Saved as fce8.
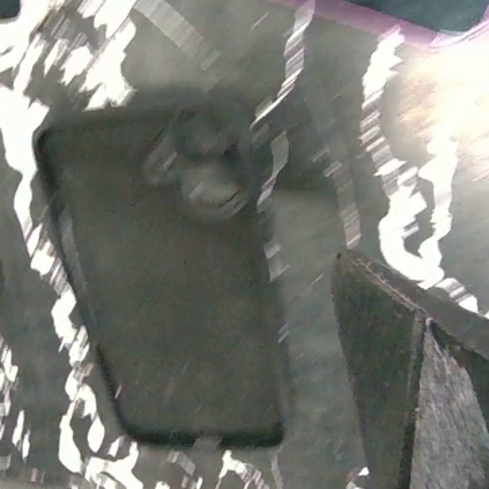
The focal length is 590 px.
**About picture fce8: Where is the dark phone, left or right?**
left

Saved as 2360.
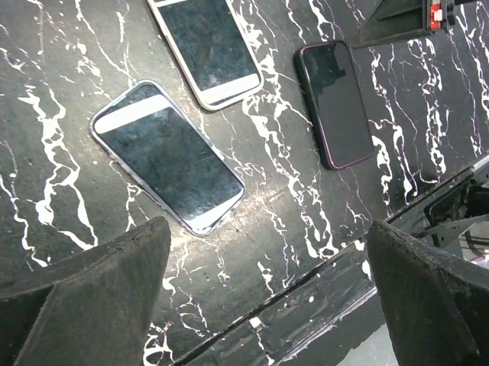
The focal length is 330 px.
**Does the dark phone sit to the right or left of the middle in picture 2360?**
right

